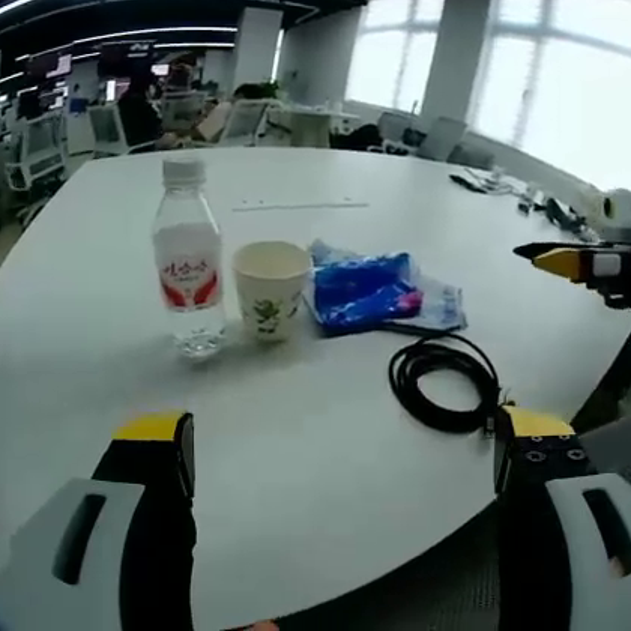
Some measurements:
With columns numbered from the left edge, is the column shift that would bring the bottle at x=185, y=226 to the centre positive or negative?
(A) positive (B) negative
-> (A) positive
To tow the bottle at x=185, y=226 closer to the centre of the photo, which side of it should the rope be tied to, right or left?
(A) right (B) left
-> (A) right
